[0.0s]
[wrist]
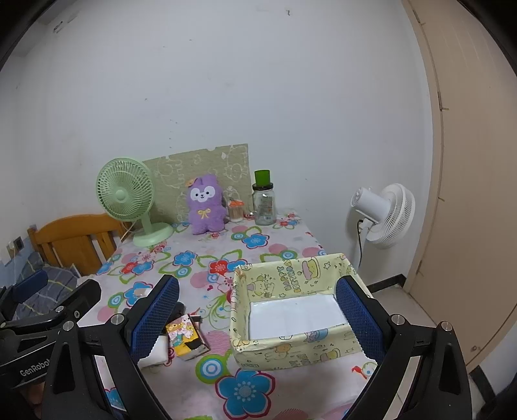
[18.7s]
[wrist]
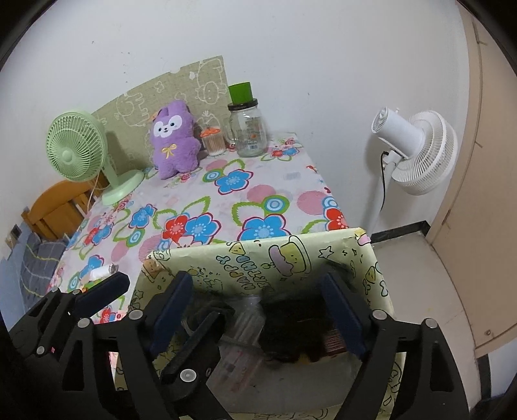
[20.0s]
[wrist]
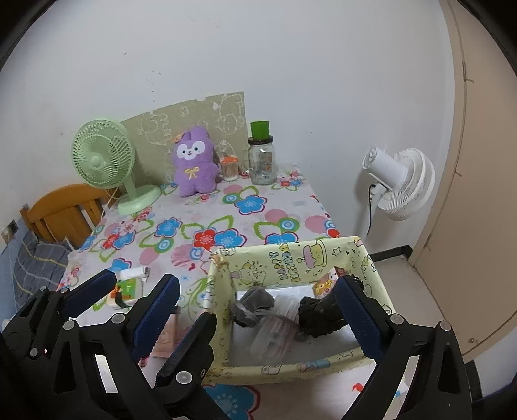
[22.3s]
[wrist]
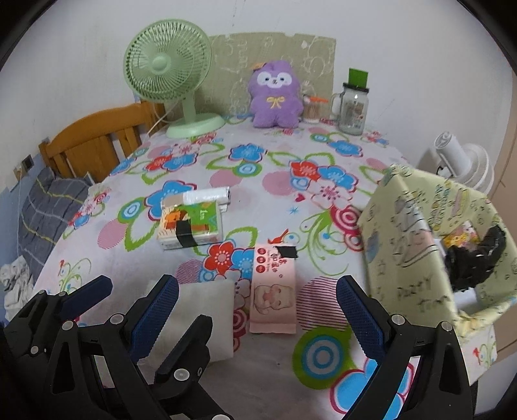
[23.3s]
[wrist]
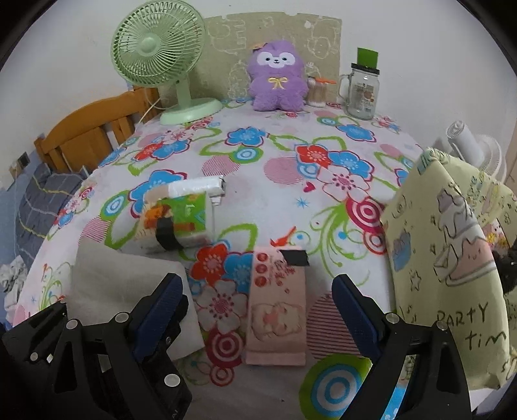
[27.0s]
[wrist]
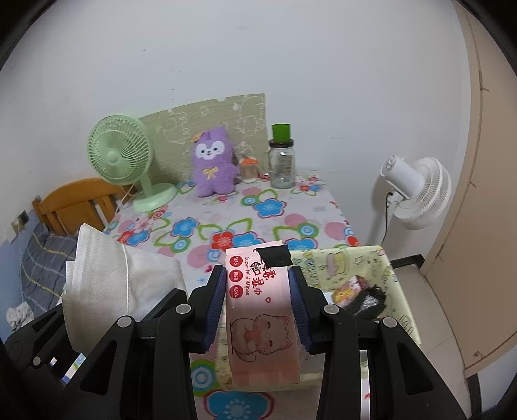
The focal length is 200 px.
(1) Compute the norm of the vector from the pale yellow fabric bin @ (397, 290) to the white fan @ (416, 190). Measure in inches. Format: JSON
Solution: {"estimate_in": 21.8}
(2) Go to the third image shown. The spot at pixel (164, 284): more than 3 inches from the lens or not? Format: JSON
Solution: {"estimate": true}
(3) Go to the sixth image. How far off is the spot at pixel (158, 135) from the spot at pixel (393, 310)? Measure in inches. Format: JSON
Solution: {"estimate_in": 30.9}
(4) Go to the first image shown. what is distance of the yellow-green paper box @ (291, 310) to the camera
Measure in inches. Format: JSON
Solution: {"estimate_in": 13.3}
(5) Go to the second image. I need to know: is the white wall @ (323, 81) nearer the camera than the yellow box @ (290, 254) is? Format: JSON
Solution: {"estimate": false}
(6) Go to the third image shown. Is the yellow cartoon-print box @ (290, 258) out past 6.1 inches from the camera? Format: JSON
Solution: {"estimate": true}
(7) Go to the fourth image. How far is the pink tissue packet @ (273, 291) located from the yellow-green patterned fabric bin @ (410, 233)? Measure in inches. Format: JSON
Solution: {"estimate_in": 4.9}
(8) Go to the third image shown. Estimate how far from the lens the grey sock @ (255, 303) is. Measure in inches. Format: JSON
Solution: {"estimate_in": 9.3}
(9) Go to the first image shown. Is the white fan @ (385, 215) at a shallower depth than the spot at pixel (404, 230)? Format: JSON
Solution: {"estimate": false}
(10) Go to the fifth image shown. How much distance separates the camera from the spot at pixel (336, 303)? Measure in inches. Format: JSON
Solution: {"estimate_in": 4.1}
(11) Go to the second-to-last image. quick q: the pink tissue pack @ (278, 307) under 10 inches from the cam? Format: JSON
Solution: {"estimate": true}
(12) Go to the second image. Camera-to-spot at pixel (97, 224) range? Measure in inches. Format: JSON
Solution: {"estimate_in": 16.7}
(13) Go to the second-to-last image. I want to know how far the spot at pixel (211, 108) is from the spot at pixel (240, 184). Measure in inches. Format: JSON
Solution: {"estimate_in": 12.6}
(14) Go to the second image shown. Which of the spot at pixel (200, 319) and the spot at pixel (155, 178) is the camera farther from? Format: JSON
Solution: {"estimate": "spot at pixel (155, 178)"}
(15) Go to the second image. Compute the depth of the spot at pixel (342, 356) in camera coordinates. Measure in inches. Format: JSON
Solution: {"estimate_in": 5.8}
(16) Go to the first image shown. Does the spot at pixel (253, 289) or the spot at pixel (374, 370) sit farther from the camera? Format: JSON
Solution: {"estimate": "spot at pixel (253, 289)"}
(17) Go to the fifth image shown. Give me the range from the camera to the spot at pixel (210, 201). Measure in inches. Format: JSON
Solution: {"estimate_in": 7.8}
